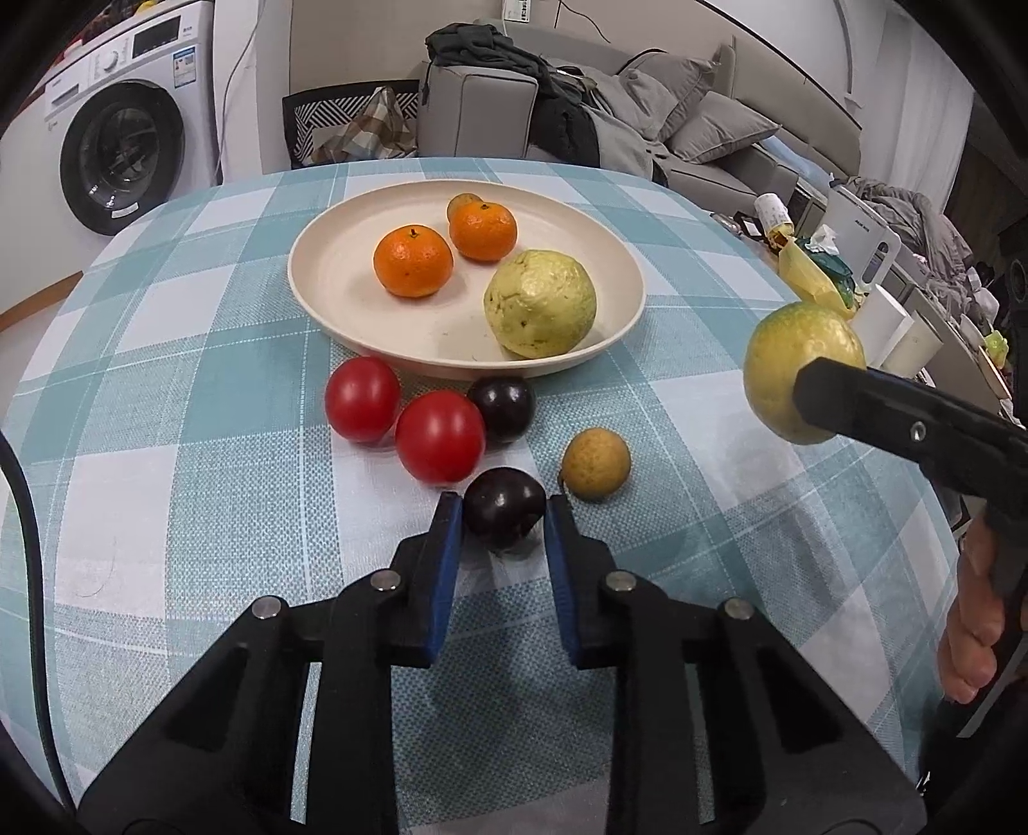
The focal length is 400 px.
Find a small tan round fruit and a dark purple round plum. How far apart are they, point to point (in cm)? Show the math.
Small tan round fruit: at (596, 464), depth ≈ 13.2 cm
Dark purple round plum: at (505, 516), depth ≈ 11.4 cm
Difference across the image ≈ 3.4 cm
Depth difference = 13.2 - 11.4 = 1.8 cm
Straight-line distance = √(difference across the image² + depth difference²) = √(3.4² + 1.8²) = 3.8 cm
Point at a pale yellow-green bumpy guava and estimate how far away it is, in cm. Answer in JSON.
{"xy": [540, 304], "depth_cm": 14.5}
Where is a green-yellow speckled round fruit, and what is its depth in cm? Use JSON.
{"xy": [794, 360], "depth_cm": 9.5}
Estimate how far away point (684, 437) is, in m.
0.17
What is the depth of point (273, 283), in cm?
20.0
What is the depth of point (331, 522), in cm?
12.2
